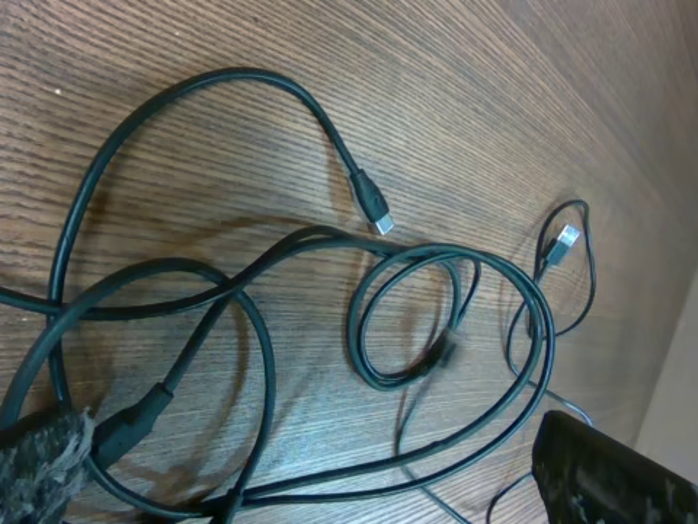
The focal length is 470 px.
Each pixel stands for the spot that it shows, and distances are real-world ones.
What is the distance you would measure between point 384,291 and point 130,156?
13.1cm

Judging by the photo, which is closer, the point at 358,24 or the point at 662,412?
the point at 358,24

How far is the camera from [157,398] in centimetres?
14.8

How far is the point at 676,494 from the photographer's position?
0.214 ft

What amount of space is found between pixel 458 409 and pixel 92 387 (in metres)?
0.239

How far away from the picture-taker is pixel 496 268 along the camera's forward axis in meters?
0.272

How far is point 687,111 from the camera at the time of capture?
51.0cm

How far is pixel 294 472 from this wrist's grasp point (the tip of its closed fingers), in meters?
0.137

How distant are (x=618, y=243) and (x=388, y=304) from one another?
32.8 cm

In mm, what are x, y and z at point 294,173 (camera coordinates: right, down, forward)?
(-20, -33, 174)

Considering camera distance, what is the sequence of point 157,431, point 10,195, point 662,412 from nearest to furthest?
1. point 10,195
2. point 157,431
3. point 662,412

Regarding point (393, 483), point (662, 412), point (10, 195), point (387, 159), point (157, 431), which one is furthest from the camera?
point (662, 412)

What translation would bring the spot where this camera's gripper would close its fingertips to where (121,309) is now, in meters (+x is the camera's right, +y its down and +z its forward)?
(-0.061, -0.020, 0.042)

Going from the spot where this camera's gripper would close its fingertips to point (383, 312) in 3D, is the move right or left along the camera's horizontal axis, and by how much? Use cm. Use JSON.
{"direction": "right", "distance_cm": 2.4}

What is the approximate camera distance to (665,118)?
0.467m

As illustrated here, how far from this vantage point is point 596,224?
16.04 inches

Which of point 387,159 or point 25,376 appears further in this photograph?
point 387,159

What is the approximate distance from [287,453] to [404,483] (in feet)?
0.353

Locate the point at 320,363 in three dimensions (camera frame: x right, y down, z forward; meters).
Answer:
(-0.013, 0.045, 0.210)

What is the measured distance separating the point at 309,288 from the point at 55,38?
120 mm

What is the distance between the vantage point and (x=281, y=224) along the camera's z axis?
176mm

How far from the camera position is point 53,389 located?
12.9cm

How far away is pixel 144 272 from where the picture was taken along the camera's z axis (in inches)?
5.46

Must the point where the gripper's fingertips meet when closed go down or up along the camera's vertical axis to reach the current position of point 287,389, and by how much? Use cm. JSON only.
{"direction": "down", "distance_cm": 2.0}

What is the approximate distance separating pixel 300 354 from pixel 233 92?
10.7cm

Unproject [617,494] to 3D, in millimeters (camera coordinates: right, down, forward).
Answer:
(41, 35, 74)

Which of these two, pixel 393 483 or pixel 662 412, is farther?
pixel 662 412
